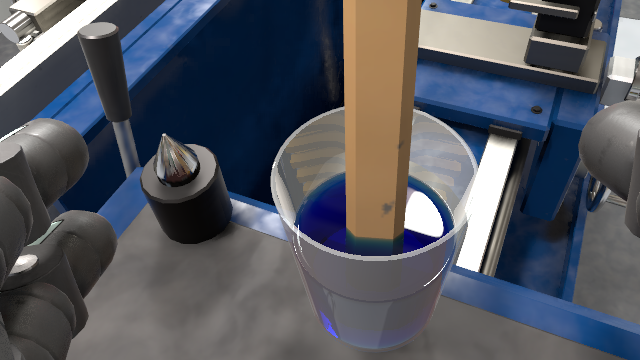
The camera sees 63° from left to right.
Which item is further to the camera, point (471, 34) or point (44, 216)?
point (471, 34)

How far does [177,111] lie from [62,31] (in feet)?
0.921

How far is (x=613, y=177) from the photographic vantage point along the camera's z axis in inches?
5.27

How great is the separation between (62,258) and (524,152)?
832 millimetres

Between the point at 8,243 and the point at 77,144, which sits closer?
the point at 8,243

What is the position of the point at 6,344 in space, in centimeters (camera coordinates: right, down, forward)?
(-4.5, 2.4, 7.5)

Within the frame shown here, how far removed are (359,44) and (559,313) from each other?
19.7 centimetres

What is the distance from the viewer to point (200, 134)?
75.3 centimetres

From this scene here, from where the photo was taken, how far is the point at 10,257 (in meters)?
0.107

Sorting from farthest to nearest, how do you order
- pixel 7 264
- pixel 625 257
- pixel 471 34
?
pixel 625 257 → pixel 471 34 → pixel 7 264

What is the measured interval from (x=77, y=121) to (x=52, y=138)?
39.8 centimetres

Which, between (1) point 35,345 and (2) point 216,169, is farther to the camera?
(2) point 216,169

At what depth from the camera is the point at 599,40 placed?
853 mm

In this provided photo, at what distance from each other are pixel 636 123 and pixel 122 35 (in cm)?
90.0

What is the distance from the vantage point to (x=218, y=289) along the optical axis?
0.311m

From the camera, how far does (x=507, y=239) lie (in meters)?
1.046

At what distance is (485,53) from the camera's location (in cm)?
85.2

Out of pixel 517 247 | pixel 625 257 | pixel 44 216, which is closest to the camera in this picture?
pixel 44 216

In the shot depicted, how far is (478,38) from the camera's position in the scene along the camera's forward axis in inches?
34.62

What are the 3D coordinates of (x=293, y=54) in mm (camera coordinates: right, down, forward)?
(-49, -231, 962)

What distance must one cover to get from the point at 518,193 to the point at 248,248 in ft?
3.014

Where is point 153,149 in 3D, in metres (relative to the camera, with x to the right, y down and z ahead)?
(-0.211, -0.039, 0.664)

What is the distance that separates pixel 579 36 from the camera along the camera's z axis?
77.0 centimetres
